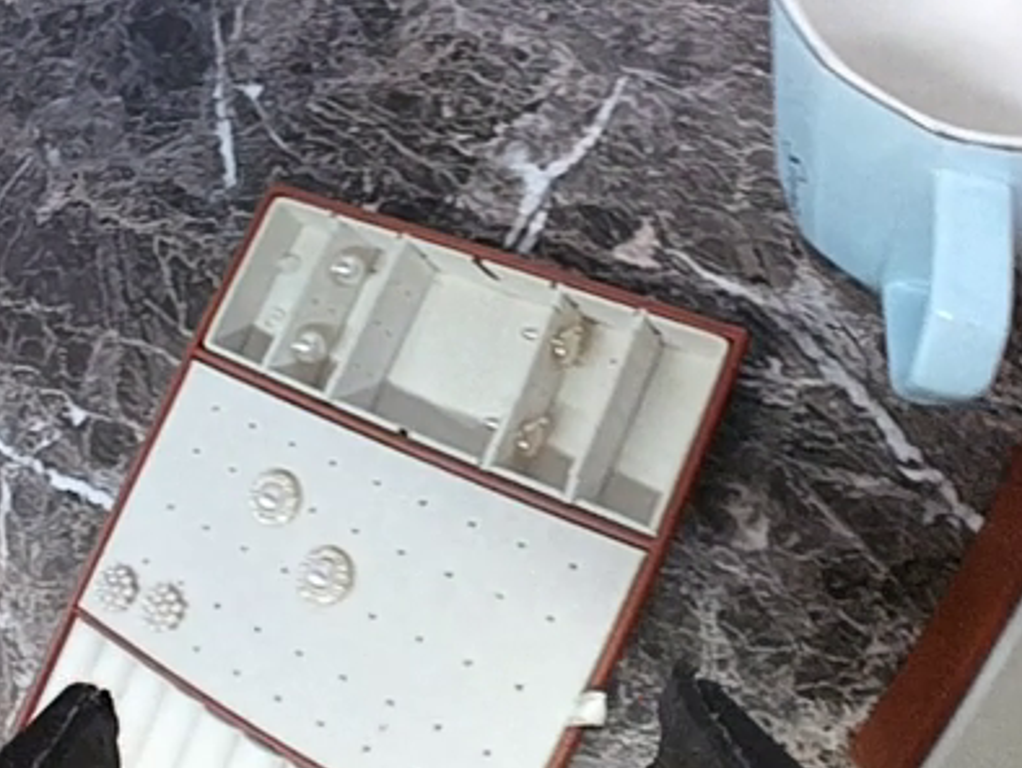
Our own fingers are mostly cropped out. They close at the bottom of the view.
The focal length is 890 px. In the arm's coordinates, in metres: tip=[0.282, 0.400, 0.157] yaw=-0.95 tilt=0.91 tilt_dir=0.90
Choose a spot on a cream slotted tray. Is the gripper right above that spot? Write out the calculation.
Cream slotted tray: at (367, 579)
Going straight down, the gripper lands at: (556, 687)
Error right in the image ~ -0.050 m
Error up in the image ~ 0.030 m
Image right, in the arm's axes = (cos(yaw), sin(yaw)) = (cos(-0.95), sin(-0.95)) = (0.582, -0.813)
Image up, in the arm's axes = (-sin(yaw), cos(yaw)) = (0.813, 0.582)
Move = error right * image right + error up * image up = -0.050 * (0.582, -0.813) + 0.030 * (0.813, 0.582) = (-0.005, 0.058) m
Target = tip + move = (0.282, 0.400) + (-0.005, 0.058) = (0.277, 0.458) m
Length of the move = sqrt((-0.005)**2 + 0.058**2) = 0.058 m
Lined up (within 0.02 m)? 0.058 >= 0.02, so no
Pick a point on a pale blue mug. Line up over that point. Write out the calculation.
Pale blue mug: at (971, 27)
Going straight down, the gripper lands at: (556, 687)
Error right in the image ~ 0.122 m
Error up in the image ~ 0.136 m
Image right, in the arm's axes = (cos(yaw), sin(yaw)) = (cos(-0.95), sin(-0.95)) = (0.582, -0.813)
Image up, in the arm's axes = (-sin(yaw), cos(yaw)) = (0.813, 0.582)
Move = error right * image right + error up * image up = 0.122 * (0.582, -0.813) + 0.136 * (0.813, 0.582) = (0.182, -0.020) m
Target = tip + move = (0.282, 0.400) + (0.182, -0.020) = (0.464, 0.380) m
Length of the move = sqrt(0.182**2 + (-0.020)**2) = 0.183 m
Lined up before the move (within 0.02 m)? 0.183 >= 0.02, so no
